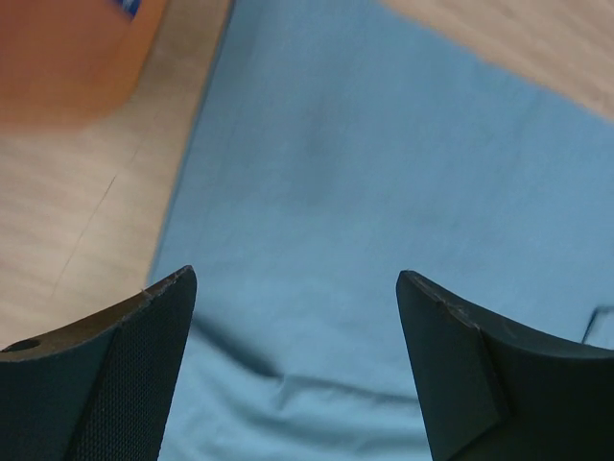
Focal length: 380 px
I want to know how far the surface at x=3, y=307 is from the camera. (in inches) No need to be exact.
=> 10 inches
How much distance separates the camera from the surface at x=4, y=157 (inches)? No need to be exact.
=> 9 inches
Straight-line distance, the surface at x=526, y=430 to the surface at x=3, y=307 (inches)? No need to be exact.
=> 12 inches
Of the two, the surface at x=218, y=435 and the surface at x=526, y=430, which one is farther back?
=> the surface at x=218, y=435
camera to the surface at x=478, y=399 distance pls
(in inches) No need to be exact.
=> 3 inches
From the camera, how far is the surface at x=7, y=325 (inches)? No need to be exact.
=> 10 inches
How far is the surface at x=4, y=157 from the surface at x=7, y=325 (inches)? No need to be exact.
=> 5 inches
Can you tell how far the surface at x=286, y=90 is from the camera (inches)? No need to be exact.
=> 10 inches
